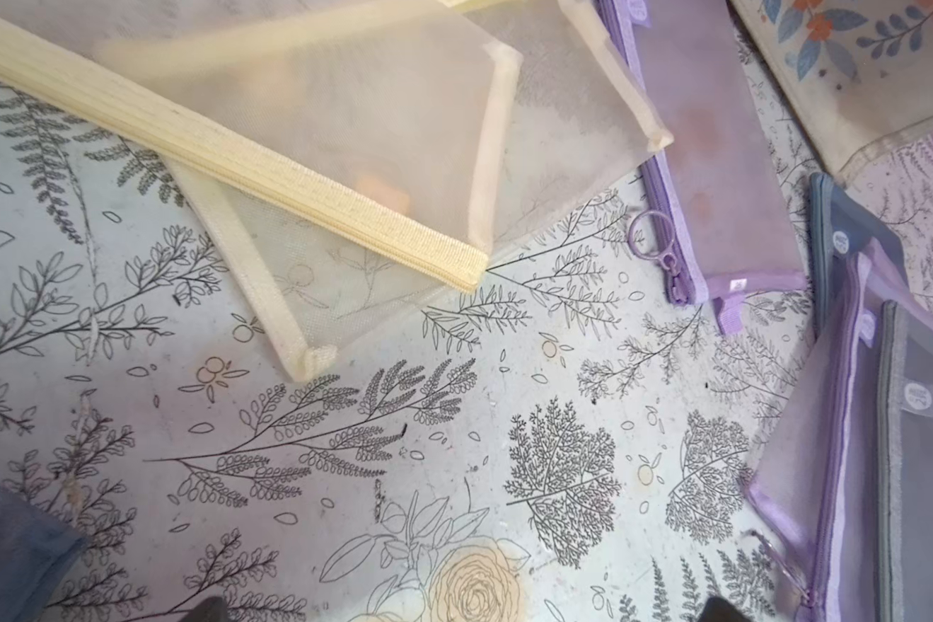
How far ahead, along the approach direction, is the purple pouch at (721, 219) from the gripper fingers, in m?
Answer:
0.222 metres
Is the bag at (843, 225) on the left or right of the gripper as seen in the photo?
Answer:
right
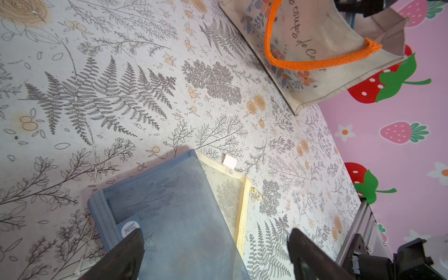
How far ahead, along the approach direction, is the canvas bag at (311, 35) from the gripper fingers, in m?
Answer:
0.271 metres
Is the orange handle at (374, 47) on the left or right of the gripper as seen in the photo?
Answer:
right
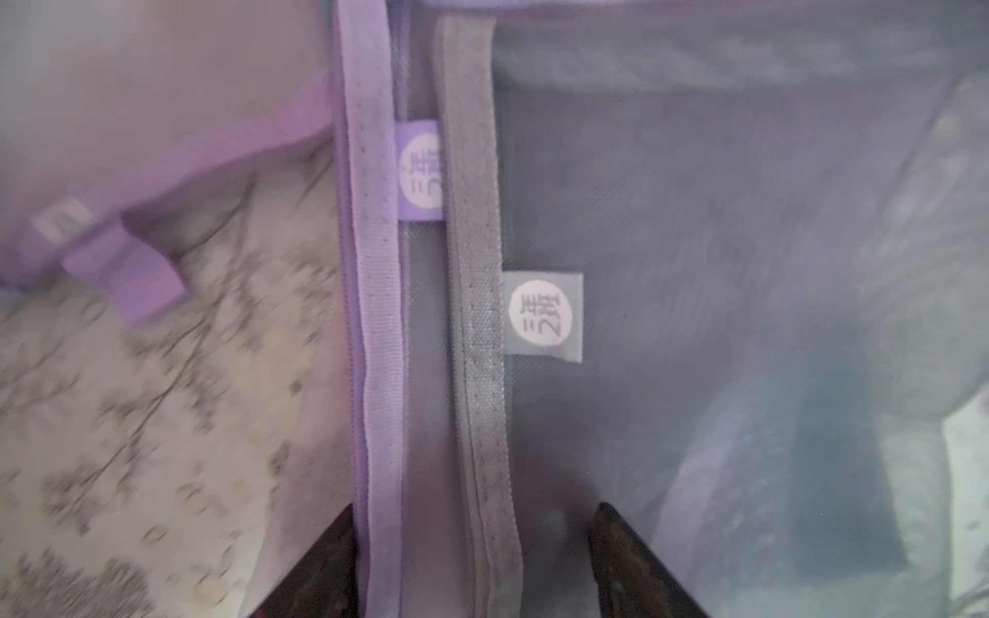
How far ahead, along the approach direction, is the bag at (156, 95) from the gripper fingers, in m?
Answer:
0.037 metres
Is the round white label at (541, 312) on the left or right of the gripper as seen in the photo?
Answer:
right
